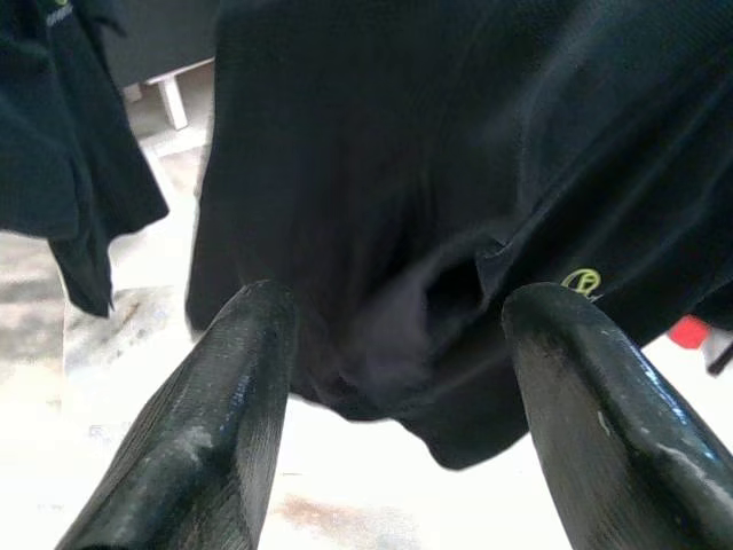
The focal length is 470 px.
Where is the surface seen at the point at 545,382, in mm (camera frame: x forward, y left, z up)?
(76, -29, -18)

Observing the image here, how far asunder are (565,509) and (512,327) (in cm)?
3.5

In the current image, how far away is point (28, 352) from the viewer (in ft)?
2.935

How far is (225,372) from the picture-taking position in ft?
0.204

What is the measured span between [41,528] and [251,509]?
893 millimetres

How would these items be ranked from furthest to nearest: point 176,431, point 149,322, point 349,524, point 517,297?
point 149,322 > point 349,524 > point 517,297 > point 176,431

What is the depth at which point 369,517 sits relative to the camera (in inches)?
30.04

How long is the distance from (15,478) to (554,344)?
0.969 m

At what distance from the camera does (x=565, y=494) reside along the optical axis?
0.070m

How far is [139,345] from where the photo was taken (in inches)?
36.37

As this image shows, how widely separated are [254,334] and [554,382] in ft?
0.155

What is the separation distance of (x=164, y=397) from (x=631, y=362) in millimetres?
63

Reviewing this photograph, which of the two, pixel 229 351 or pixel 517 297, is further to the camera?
pixel 517 297

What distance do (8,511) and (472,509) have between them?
2.430 ft

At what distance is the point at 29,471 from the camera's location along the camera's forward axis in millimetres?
764

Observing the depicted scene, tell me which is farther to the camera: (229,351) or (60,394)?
(60,394)

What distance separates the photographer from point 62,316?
0.951 m

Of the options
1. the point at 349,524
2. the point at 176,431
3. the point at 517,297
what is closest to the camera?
the point at 176,431

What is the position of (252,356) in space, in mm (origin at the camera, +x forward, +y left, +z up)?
(66, 17, -12)

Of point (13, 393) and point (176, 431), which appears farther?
point (13, 393)

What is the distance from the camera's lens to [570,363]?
0.070m

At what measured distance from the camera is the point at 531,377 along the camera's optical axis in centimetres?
8.2

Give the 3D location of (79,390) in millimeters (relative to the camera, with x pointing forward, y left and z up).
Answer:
(856, 542, -212)
